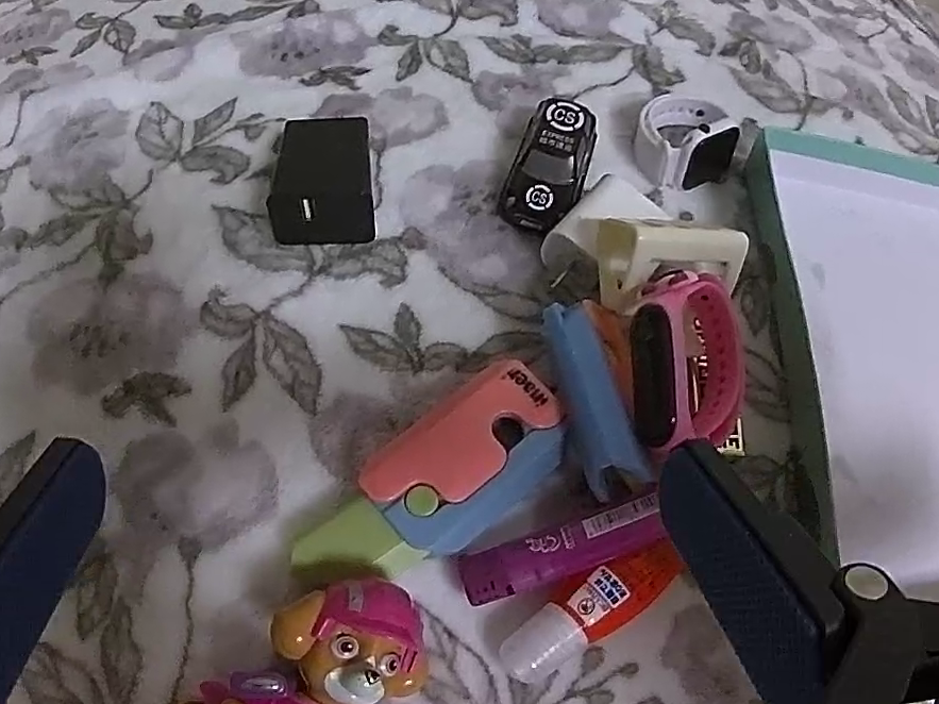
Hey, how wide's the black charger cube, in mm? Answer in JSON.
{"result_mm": 39}
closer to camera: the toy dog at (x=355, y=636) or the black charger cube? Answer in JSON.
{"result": "toy dog"}
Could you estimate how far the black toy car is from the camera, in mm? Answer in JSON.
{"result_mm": 273}
